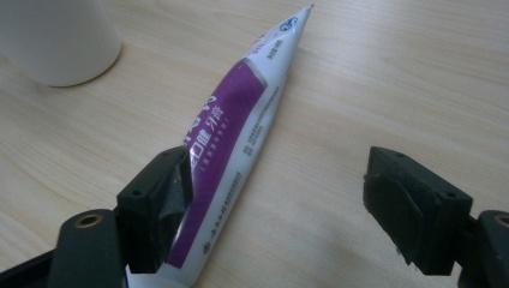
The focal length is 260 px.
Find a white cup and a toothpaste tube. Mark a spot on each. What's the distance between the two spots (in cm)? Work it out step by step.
White cup: at (60, 42), depth: about 16.0 cm
Toothpaste tube: at (227, 133), depth: about 12.6 cm
Difference across the image: about 12.1 cm
Depth difference = 16.0 - 12.6 = 3.4 cm
Distance = sqrt(difference across the image^2 + depth difference^2) = sqrt(12.1^2 + 3.4^2) = 12.6 cm
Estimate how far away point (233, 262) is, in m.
0.12
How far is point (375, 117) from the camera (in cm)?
15.8
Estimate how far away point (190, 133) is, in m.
0.12
